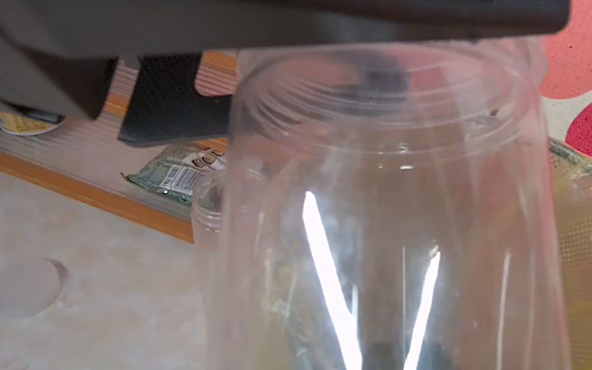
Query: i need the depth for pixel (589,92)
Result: 18.3 inches
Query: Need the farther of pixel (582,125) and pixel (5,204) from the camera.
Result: pixel (5,204)
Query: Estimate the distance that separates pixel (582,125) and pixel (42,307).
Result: 23.7 inches
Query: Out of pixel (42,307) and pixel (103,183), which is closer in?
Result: pixel (42,307)
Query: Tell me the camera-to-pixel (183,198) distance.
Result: 23.1 inches
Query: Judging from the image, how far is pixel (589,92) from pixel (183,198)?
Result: 19.2 inches
